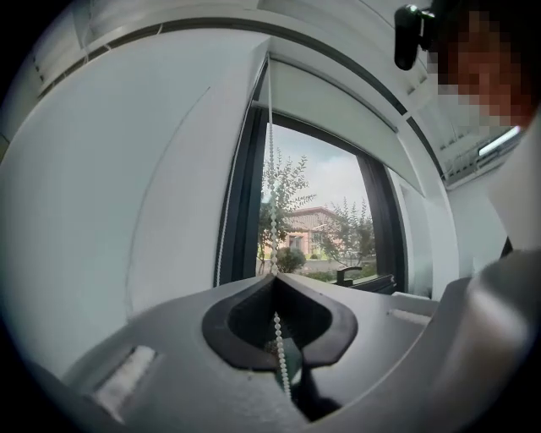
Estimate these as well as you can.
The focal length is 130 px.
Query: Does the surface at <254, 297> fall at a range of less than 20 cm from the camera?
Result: Yes.
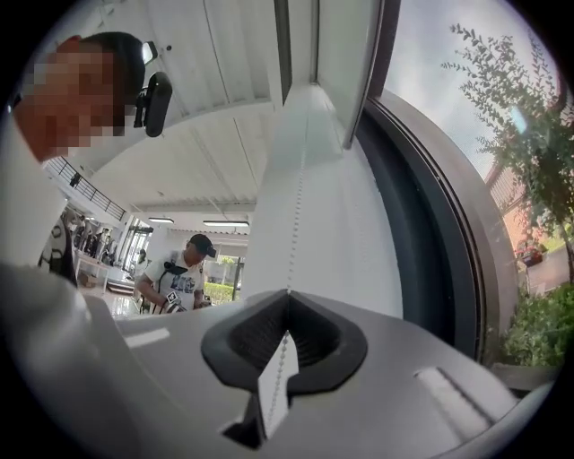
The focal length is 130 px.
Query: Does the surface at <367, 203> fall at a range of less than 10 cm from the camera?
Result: No.
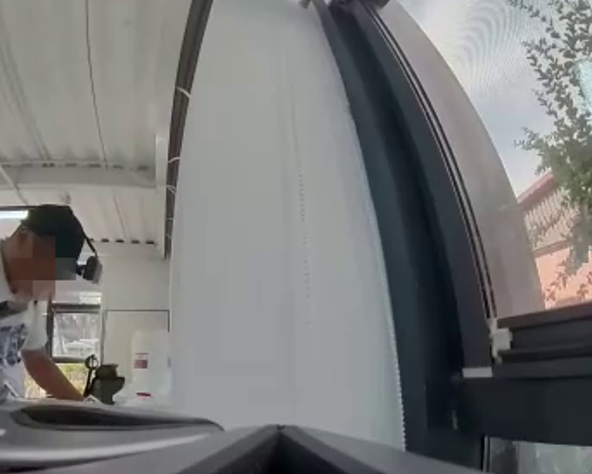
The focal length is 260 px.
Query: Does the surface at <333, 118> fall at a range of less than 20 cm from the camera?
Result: No.
